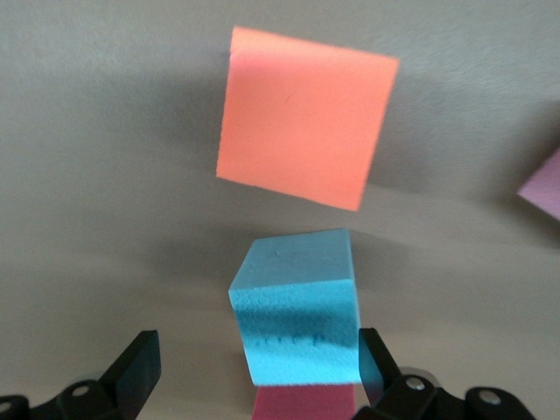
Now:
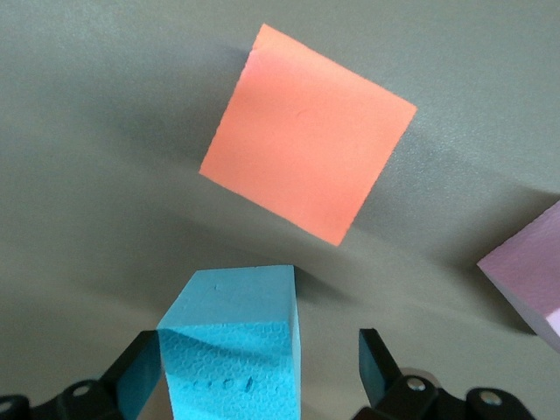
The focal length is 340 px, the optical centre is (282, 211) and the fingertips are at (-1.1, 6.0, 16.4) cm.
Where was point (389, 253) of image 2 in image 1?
[423, 204]
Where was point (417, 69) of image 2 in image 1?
[405, 14]
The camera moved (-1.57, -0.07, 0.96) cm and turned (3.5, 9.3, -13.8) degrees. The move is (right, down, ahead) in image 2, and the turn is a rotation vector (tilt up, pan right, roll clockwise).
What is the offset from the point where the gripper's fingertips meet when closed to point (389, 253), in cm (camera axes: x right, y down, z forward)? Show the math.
In image 1: (423, 204)
Lens distortion: small
Without the rotation = (423, 204) rotated by (-3.5, -9.3, 13.8) degrees = (358, 250)
Parallax in x = 358 - 389 = -31 px
Pixels from centre = 358 - 282 = 76 px
Depth = (focal length * move right - pixels from centre * move ahead) / parallax = (340 * (-1.57) - 76 * 0.96) / (-31) = (-533.8 - 72.96) / (-31) = -606.76 / (-31) = 19.6 cm
Right of the camera = (x - centre x) * depth / focal length = (389 - 282) * 19.6 / 340 = 6.2 cm
Down from the camera = (y - centre y) * depth / focal length = (253 - 211) * 19.6 / 340 = 2.4 cm
Offset = (right, down, depth) - fingertips = (6.2, 2.4, 19.6) - (-1.1, 6.0, 16.4) = (7.3, -3.6, 3.2) cm
If I closed now, would that point be between the fingertips? no
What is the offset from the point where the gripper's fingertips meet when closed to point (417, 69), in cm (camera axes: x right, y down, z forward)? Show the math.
In image 1: (405, 14)
Lens distortion: small
Without the rotation = (405, 14) rotated by (-3.5, -9.3, 13.8) degrees = (380, 75)
Parallax in x = 380 - 417 = -37 px
Pixels from centre = 380 - 282 = 98 px
Depth = (focal length * move right - pixels from centre * move ahead) / parallax = (340 * (-1.57) - 98 * 0.96) / (-37) = (-533.8 - 94.08) / (-37) = -627.88 / (-37) = 17.0 cm
Right of the camera: about 6.9 cm
Down from the camera: about -7.2 cm
Offset = (right, down, depth) - fingertips = (6.9, -7.2, 17.0) - (-1.1, 6.0, 16.4) = (8.0, -13.2, 0.6) cm
If I closed now, would that point be between the fingertips? no
